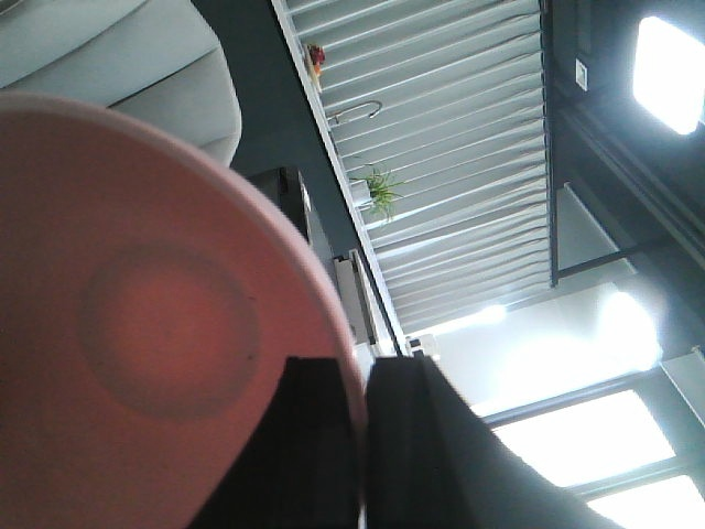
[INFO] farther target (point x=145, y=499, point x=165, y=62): point x=165, y=62
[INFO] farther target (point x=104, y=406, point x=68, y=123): point x=104, y=406
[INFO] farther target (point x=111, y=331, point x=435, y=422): point x=111, y=331
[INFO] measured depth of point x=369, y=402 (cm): 10.6
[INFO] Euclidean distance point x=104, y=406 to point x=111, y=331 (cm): 2.5
